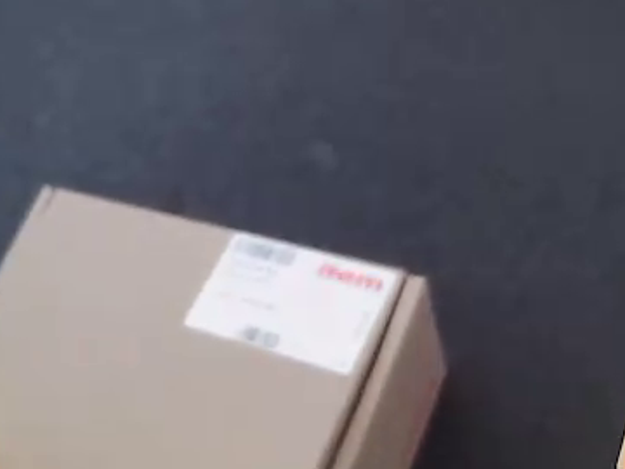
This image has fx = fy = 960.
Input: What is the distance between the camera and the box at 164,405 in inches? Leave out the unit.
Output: 13.3
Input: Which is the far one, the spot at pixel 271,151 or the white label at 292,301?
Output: spot at pixel 271,151
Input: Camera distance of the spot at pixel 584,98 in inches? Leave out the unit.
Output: 19.0
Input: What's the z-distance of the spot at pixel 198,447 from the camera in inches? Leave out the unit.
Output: 12.8
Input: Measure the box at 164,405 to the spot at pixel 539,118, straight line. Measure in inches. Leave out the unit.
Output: 10.0
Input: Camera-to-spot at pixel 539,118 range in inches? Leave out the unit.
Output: 19.0
